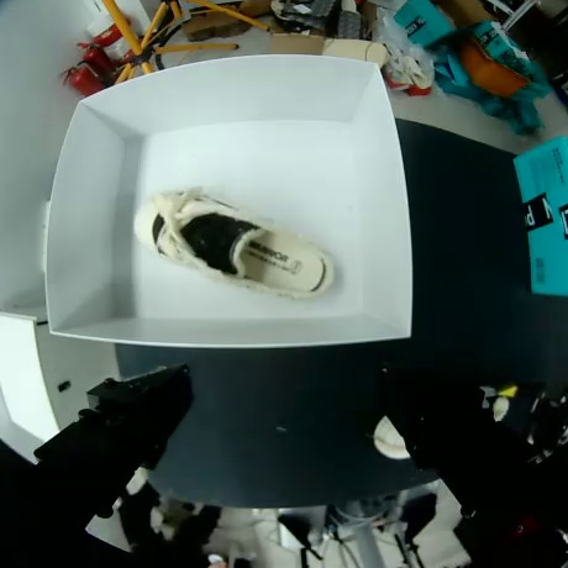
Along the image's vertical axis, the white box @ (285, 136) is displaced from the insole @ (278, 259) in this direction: up.
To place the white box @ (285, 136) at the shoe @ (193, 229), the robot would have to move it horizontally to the left in the image.
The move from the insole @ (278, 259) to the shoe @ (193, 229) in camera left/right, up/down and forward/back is 9.7 cm to the left, 3.4 cm up and 3.2 cm back.
